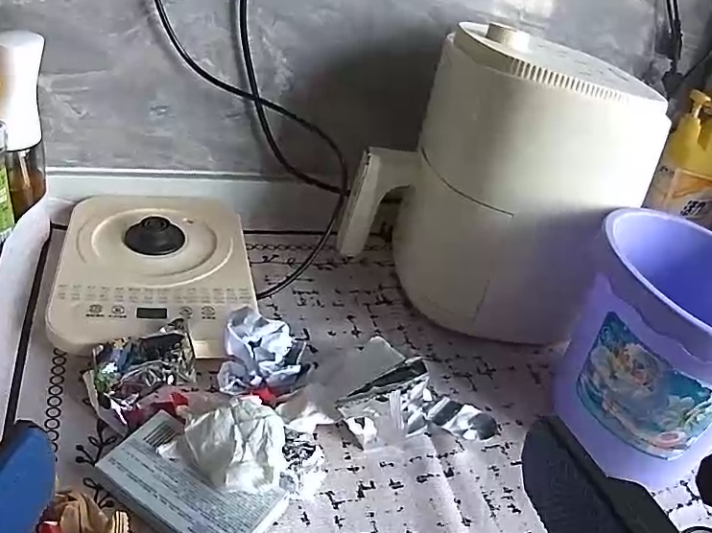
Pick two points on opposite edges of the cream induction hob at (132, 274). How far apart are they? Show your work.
Physical size ≈ 17.0 cm
Endpoints: (54, 272), (252, 279)
Size in pixels = sqrt((252 - 54)^2 + (279 - 272)^2) = 198 px
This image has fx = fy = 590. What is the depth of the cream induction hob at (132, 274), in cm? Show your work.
Depth = focal length * physical size / size in pixels = 590 * 17.0 / 198 = 50.7 cm
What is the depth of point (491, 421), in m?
0.415
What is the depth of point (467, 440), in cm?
41.9
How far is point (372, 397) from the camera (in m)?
0.370
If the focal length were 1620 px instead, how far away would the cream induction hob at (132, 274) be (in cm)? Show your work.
Depth = focal length * physical size / size in pixels = 1620 * 17.0 / 198 = 139.1 cm
